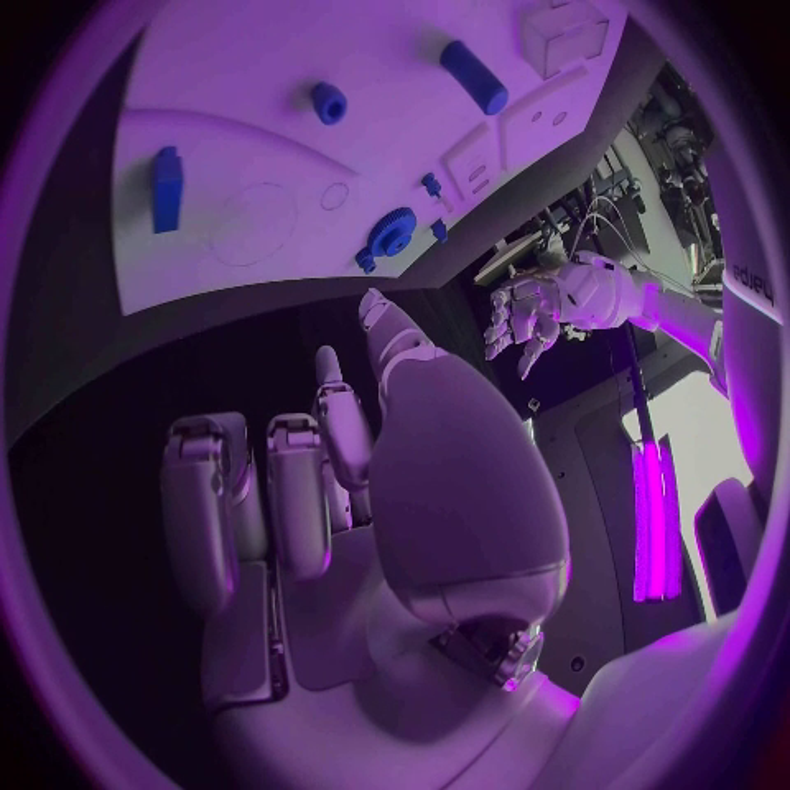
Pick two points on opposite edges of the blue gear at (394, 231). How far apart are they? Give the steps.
Real size ≈ 5.9 cm
Endpoints: (372, 253), (413, 213)
Apparent size = √((413 - 372)² + (253 - 213)²) = 57 px
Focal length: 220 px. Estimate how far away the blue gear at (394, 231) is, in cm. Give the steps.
Depth = focal length × real size / apparent size = 220 × 5.9 / 57 = 22.8 cm
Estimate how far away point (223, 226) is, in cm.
9.9
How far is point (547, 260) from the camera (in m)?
1.300
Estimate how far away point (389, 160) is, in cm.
13.5
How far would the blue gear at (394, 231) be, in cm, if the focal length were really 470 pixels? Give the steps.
Depth = focal length × real size / apparent size = 470 × 5.9 / 57 = 48.6 cm
